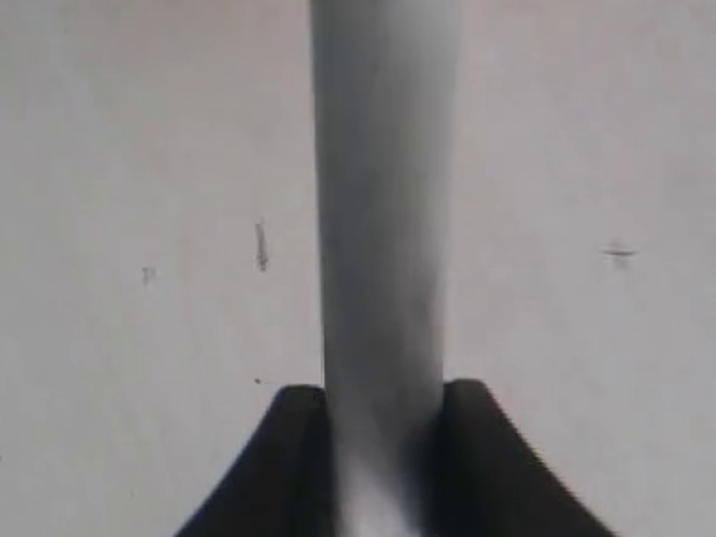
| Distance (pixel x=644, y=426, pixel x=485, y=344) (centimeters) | 5.3 |
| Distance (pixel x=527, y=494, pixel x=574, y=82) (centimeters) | 19.7 |
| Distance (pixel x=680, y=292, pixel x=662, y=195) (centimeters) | 2.9 |
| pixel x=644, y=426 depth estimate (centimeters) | 26.6 |
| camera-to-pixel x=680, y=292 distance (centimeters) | 26.7 |
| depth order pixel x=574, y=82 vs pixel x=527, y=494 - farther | pixel x=574, y=82 |
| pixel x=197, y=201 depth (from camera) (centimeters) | 25.1 |
